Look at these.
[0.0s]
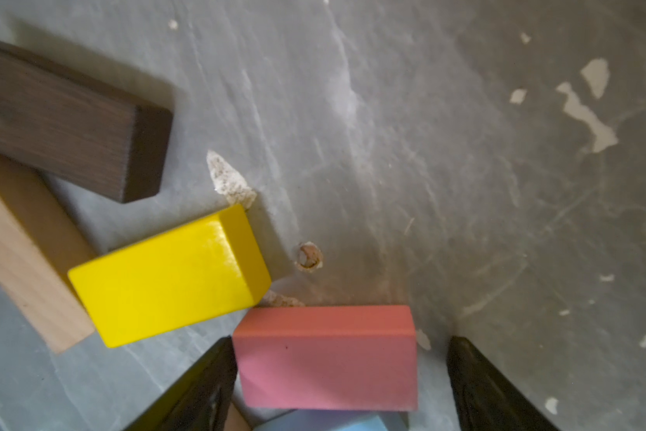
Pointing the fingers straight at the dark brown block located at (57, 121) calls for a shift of 3.3 inches left and 2.9 inches up.
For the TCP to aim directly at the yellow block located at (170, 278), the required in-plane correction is 2.1 inches left and 1.2 inches up.
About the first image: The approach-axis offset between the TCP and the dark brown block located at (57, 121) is 0.6 inches.
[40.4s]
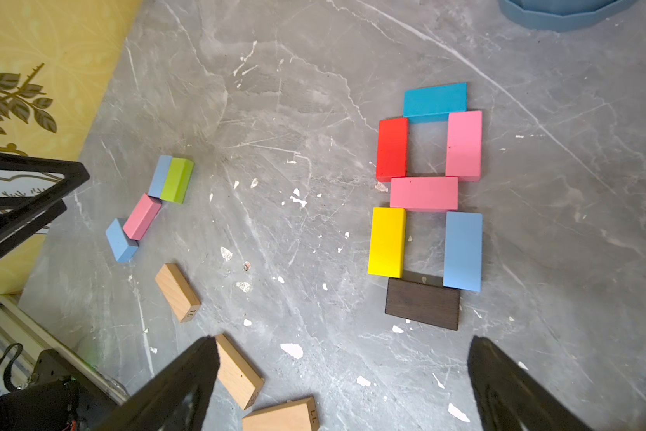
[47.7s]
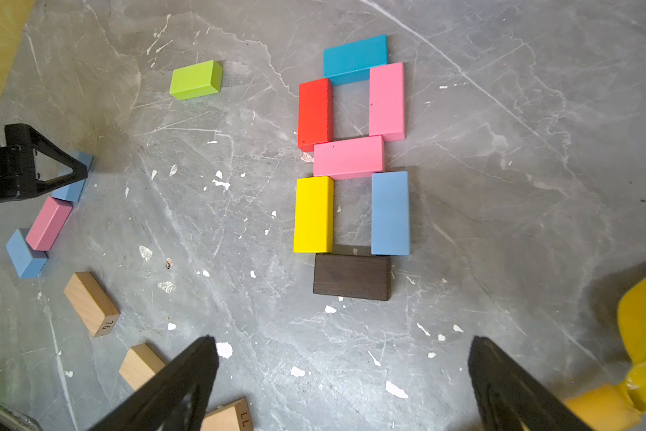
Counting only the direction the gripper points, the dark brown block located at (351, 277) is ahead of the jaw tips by 3.6 inches.
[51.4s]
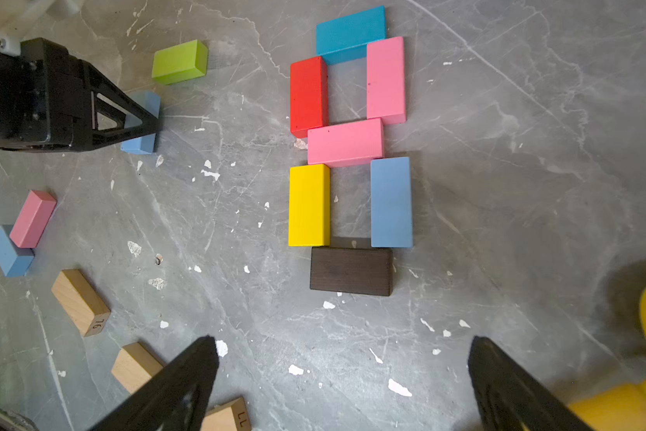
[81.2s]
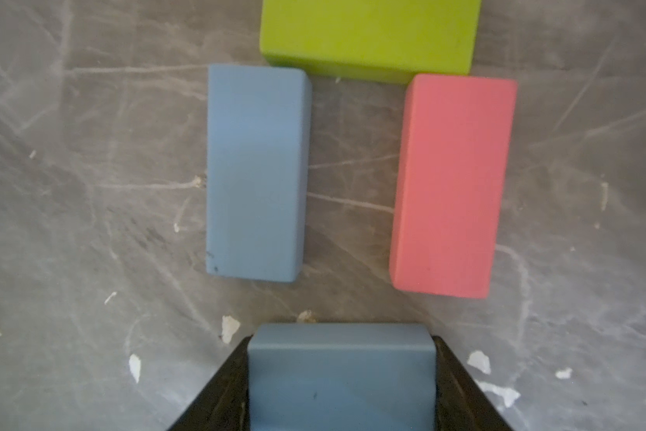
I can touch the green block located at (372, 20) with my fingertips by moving 0.3 inches right, 3.8 inches up and 0.8 inches forward.
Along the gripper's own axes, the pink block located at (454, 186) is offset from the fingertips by 1.3 inches right, 2.3 inches up and 0.3 inches forward.
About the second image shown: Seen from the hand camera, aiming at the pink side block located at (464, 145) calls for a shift up.
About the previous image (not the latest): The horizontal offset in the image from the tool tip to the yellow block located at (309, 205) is 0.9 inches left.
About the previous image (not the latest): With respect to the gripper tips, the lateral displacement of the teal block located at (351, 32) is 0.4 inches right.
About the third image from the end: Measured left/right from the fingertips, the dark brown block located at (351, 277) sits 0.4 inches right.
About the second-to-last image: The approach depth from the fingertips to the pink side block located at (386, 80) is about 6.1 inches.
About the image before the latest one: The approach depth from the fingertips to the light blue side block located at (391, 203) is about 4.1 inches.
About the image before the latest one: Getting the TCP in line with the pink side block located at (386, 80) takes 1.4 inches right and 3.0 inches up.
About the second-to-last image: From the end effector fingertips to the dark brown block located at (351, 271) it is 3.7 inches.
